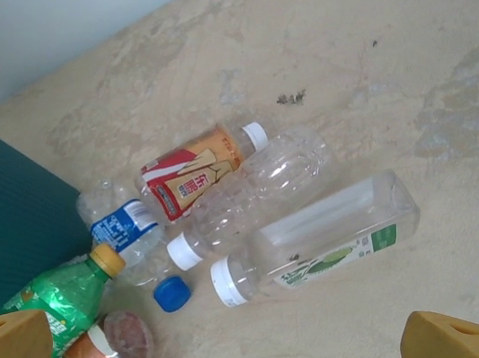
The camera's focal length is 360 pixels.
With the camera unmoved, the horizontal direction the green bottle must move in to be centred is right.
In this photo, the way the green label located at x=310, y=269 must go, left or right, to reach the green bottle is left.
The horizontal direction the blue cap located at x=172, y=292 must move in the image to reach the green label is right.
